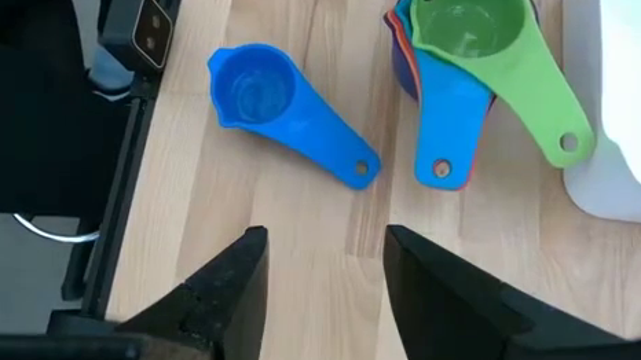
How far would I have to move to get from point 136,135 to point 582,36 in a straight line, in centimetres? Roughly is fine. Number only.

32

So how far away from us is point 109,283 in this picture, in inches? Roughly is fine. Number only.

12

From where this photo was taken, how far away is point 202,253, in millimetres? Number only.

308

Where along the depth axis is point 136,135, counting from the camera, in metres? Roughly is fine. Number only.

0.34

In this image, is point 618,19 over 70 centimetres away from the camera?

Nope.

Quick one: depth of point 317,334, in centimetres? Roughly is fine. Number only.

29

